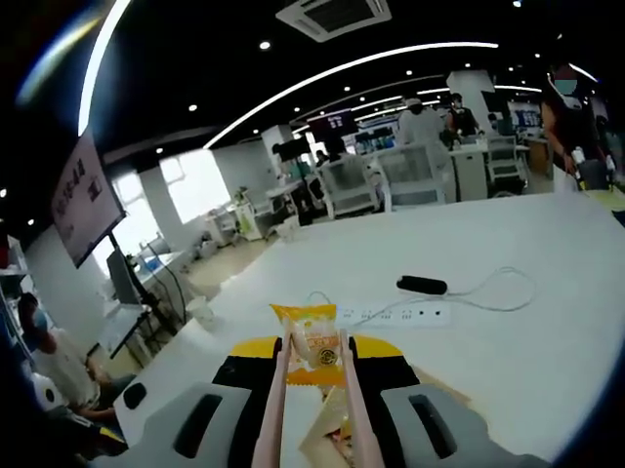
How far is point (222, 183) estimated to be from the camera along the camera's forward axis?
5.138 meters

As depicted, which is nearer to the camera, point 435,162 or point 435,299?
point 435,299

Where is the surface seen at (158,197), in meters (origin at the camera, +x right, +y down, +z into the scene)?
(-3.564, -0.998, 3.620)

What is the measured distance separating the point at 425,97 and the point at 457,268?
656.8 centimetres

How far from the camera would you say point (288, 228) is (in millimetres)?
961

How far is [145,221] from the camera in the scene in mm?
3325

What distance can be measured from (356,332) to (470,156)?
256.9 cm

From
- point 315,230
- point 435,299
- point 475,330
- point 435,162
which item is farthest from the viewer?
point 435,162

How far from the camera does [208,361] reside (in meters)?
0.401

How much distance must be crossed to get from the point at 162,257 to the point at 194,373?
241.0cm

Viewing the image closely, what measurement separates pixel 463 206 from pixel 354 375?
87.0 centimetres

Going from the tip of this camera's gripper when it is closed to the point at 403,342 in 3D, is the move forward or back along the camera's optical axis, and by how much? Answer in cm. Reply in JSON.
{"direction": "forward", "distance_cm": 18.1}

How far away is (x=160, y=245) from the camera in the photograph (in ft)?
11.668

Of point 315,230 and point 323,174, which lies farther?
point 323,174

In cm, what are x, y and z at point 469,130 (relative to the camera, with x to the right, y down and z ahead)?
(264.3, -192.3, 244.1)

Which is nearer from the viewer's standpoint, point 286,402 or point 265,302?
point 286,402

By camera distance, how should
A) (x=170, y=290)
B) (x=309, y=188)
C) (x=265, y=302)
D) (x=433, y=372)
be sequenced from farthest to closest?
(x=309, y=188)
(x=170, y=290)
(x=265, y=302)
(x=433, y=372)

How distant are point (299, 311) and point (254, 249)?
3552 mm

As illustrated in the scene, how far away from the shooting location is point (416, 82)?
13.321 feet

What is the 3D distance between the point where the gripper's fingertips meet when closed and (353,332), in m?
0.285

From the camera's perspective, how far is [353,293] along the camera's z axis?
1.601 ft

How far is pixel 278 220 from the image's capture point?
4161 mm

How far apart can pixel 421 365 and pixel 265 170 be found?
6.946 m

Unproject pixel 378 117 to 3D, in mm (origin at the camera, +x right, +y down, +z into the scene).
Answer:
(1897, -3772, 5266)

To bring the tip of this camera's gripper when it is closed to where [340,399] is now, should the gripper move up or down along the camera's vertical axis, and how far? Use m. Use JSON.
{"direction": "down", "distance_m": 0.172}

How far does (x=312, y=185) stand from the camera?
13.847 ft

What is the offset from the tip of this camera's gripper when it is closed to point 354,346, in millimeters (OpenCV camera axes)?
(8, -3, -35)
